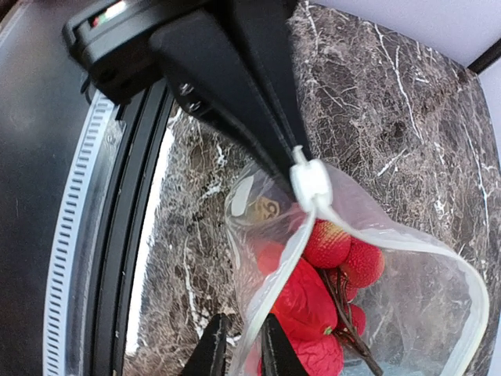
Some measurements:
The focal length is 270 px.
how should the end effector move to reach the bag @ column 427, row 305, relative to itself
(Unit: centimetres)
right by 29.4 cm, down by 22.6 cm, forward by 15.8 cm
